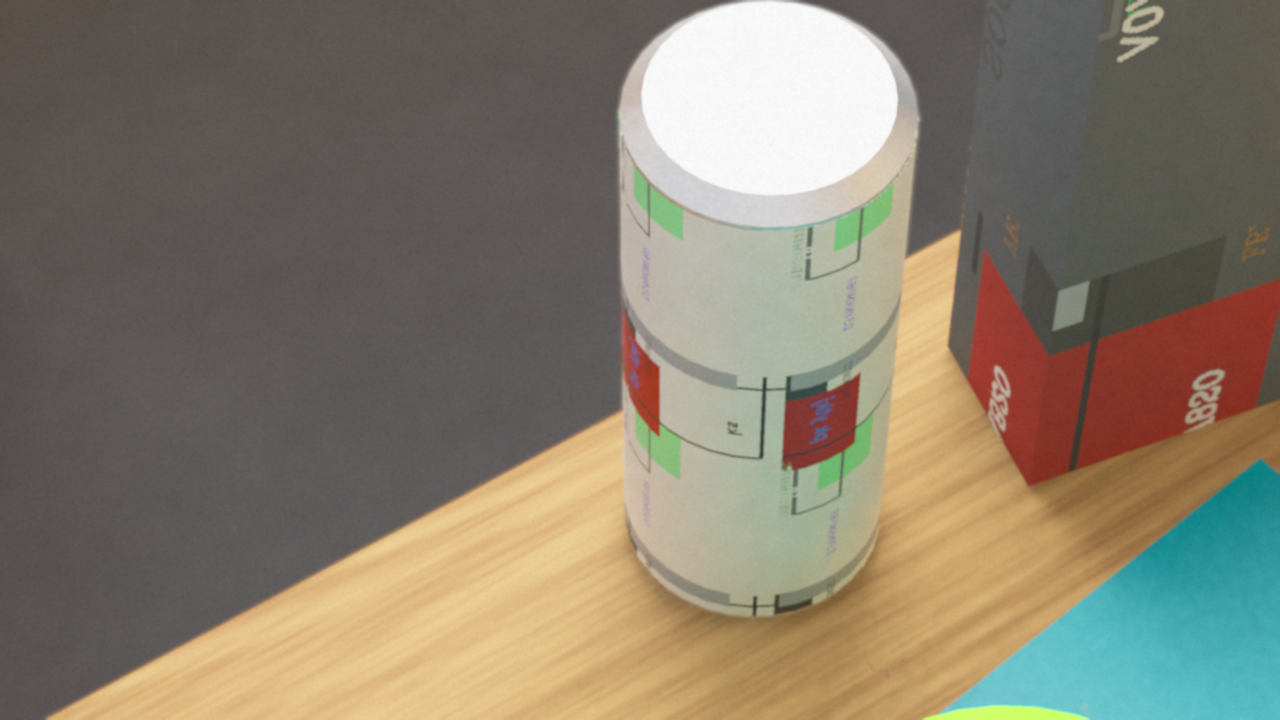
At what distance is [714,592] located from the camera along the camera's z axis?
67.7 cm

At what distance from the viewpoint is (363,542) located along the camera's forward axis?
5.902 feet

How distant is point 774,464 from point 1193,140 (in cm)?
10.0

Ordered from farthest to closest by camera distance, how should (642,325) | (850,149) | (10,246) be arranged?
1. (10,246)
2. (642,325)
3. (850,149)

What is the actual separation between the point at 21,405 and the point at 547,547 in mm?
1200

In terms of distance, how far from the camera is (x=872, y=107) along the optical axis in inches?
23.32

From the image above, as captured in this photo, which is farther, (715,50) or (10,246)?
(10,246)

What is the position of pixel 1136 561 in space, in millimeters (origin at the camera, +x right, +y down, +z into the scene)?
(103, 42, 695)

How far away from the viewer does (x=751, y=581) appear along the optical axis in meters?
0.671

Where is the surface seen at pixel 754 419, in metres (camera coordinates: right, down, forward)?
(0.021, 0.011, 0.627)

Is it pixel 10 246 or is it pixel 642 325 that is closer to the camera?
pixel 642 325

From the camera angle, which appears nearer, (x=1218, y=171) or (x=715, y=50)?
(x=715, y=50)

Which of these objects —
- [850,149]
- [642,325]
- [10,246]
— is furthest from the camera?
[10,246]

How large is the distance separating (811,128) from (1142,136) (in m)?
0.071

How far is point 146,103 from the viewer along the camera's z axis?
1.986 metres

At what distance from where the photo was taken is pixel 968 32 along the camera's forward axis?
201.7cm

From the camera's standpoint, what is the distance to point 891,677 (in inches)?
26.71

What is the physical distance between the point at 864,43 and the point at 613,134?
1372mm

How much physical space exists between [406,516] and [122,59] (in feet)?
1.237

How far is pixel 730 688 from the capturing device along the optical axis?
2.221ft

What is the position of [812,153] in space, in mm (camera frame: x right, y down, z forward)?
(30, -36, 586)

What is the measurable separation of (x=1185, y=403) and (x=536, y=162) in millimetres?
1272

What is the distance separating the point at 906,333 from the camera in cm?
73.1
